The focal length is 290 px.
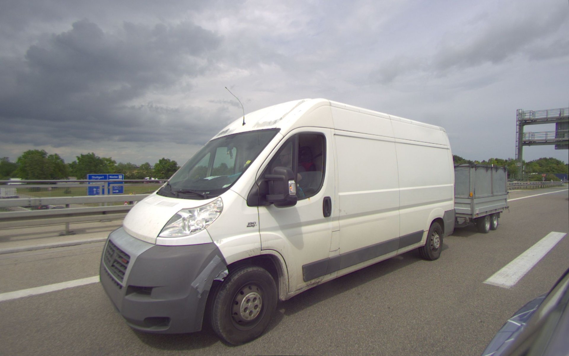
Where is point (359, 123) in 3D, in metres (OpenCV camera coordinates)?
(1.04, -0.64, 3.88)

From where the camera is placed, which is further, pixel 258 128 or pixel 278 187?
pixel 258 128

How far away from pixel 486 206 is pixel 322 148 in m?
5.11

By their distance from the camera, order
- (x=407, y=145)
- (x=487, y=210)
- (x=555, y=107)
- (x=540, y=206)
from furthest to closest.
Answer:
(x=555, y=107) → (x=540, y=206) → (x=487, y=210) → (x=407, y=145)

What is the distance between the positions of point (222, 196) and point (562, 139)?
52719 millimetres

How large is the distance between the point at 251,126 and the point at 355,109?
1441 mm

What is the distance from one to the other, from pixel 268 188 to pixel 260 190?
0.08m

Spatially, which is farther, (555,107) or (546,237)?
(555,107)

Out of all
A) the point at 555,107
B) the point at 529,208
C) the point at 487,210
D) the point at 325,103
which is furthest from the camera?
the point at 555,107

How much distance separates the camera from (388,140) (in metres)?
4.27

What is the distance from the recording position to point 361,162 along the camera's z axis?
3.79 meters

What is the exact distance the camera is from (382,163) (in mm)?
4121

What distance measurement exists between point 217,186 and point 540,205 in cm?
1800

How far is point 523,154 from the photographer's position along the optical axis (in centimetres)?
4222

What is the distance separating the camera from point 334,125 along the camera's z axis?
354cm

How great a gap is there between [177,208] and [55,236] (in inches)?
197

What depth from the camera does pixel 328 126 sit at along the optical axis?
3472mm

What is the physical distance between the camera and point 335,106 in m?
3.61

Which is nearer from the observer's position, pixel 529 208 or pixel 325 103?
pixel 325 103

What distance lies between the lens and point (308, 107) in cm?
362

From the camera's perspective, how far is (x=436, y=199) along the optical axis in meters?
5.21

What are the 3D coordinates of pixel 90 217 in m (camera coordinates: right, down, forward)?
(-4.38, 0.94, 6.79)

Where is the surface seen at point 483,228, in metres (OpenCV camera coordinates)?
(5.30, 1.35, 7.70)
